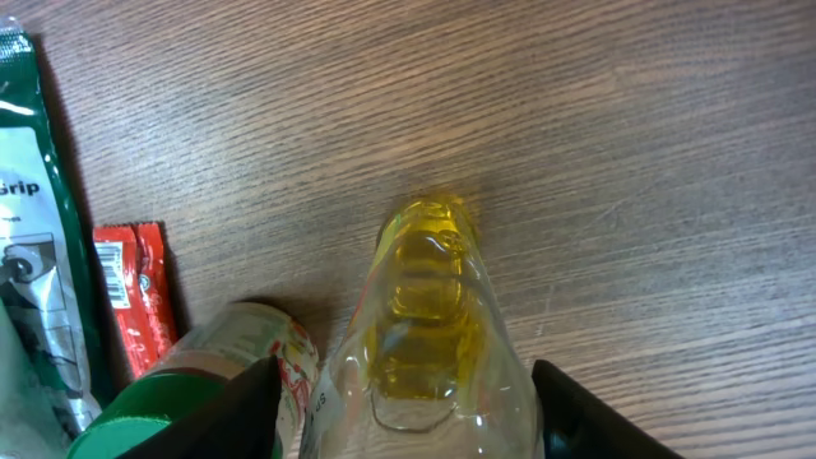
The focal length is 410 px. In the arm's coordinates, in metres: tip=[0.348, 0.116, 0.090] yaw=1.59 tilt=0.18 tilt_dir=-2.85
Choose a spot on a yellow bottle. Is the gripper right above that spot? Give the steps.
Yellow bottle: pixel (423, 393)
Where the gripper would land: (402, 380)
Offset right in the picture: about 0.005 m
Offset up in the picture: about 0.010 m (measured in the arm's xy plane; from this camera angle, the point appears below the landing spot)
Picture right, in the arm's axes = (cos(yaw), sin(yaw)) = (cos(1.59), sin(1.59)) = (-0.019, 1.000)
Picture up, in the arm's axes = (-sin(yaw), cos(yaw)) = (-1.000, -0.019)
Move = offset right * picture right + offset up * picture up = 0.005 * (-0.019, 1.000) + 0.010 * (-1.000, -0.019) = (-0.010, 0.005) m
New position = tip + move = (0.348, 0.116) + (-0.010, 0.005) = (0.338, 0.121) m
Distance to move = sqrt((-0.010)^2 + 0.005^2) = 0.011 m
Lined up (within 0.02 m)? 0.011 < 0.02, so yes
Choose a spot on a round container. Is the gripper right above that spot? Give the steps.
Round container: pixel (250, 332)
Where the gripper would land: (402, 380)
Offset right in the picture: about -0.070 m
Offset up in the picture: about -0.029 m (measured in the arm's xy plane; from this camera angle, the point appears above the landing spot)
Picture right, in the arm's axes = (cos(yaw), sin(yaw)) = (cos(1.59), sin(1.59)) = (-0.019, 1.000)
Picture up, in the arm's axes = (-sin(yaw), cos(yaw)) = (-1.000, -0.019)
Move = offset right * picture right + offset up * picture up = -0.070 * (-0.019, 1.000) + (-0.029) * (-1.000, -0.019) = (0.030, -0.069) m
New position = tip + move = (0.348, 0.116) + (0.030, -0.069) = (0.378, 0.047) m
Distance to move = sqrt(0.030^2 + (-0.069)^2) = 0.075 m
Lined up (within 0.02 m)? 0.075 >= 0.02, so no
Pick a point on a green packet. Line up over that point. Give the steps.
Green packet: pixel (46, 287)
Where the gripper would land: (402, 380)
Offset right in the picture: about -0.175 m
Offset up in the picture: about -0.018 m (measured in the arm's xy plane; from this camera angle, the point appears above the landing spot)
Picture right, in the arm's axes = (cos(yaw), sin(yaw)) = (cos(1.59), sin(1.59)) = (-0.019, 1.000)
Picture up, in the arm's axes = (-sin(yaw), cos(yaw)) = (-1.000, -0.019)
Move = offset right * picture right + offset up * picture up = -0.175 * (-0.019, 1.000) + (-0.018) * (-1.000, -0.019) = (0.021, -0.175) m
New position = tip + move = (0.348, 0.116) + (0.021, -0.175) = (0.369, -0.059) m
Distance to move = sqrt(0.021^2 + (-0.175)^2) = 0.176 m
Lined up before moving (within 0.02 m)? 0.176 >= 0.02, so no
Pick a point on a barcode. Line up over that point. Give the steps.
Barcode: pixel (109, 249)
Where the gripper would land: (402, 380)
Offset right in the picture: about -0.147 m
Offset up in the picture: about -0.001 m
Picture right, in the arm's axes = (cos(yaw), sin(yaw)) = (cos(1.59), sin(1.59)) = (-0.019, 1.000)
Picture up, in the arm's axes = (-sin(yaw), cos(yaw)) = (-1.000, -0.019)
Move = offset right * picture right + offset up * picture up = -0.147 * (-0.019, 1.000) + (-0.001) * (-1.000, -0.019) = (0.004, -0.147) m
New position = tip + move = (0.348, 0.116) + (0.004, -0.147) = (0.352, -0.031) m
Distance to move = sqrt(0.004^2 + (-0.147)^2) = 0.147 m
Lined up before moving (within 0.02 m)? 0.147 >= 0.02, so no
